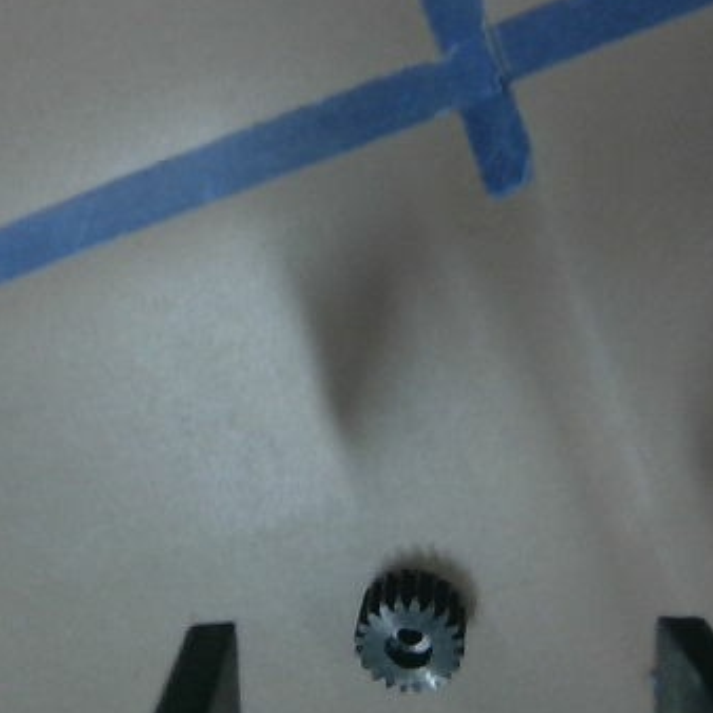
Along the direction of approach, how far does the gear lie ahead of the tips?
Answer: 30mm
